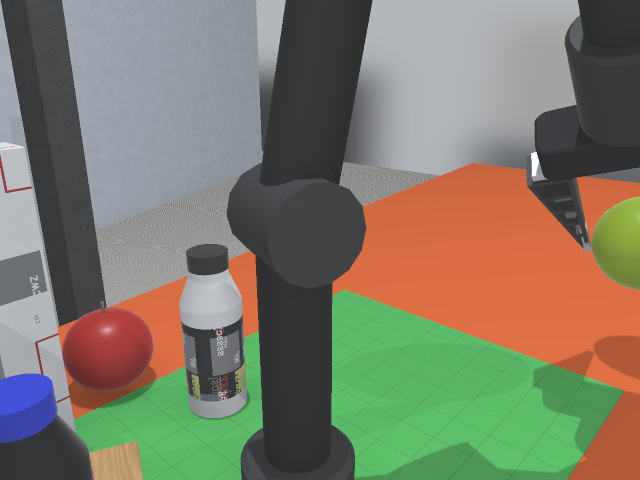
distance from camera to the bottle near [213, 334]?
Maybe 390 millimetres.
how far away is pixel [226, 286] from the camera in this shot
392 millimetres, roughly.
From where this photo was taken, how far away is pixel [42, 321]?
Around 350 millimetres.
